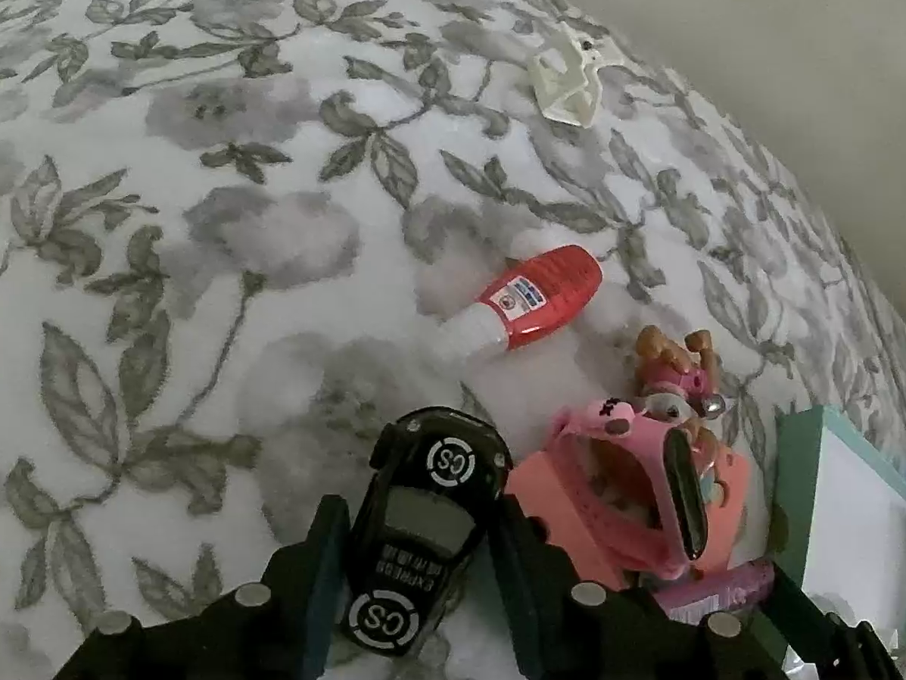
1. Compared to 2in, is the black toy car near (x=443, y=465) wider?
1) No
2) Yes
1
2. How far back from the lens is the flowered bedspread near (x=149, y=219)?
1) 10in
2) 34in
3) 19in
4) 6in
4
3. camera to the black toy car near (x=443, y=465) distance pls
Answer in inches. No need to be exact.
4in
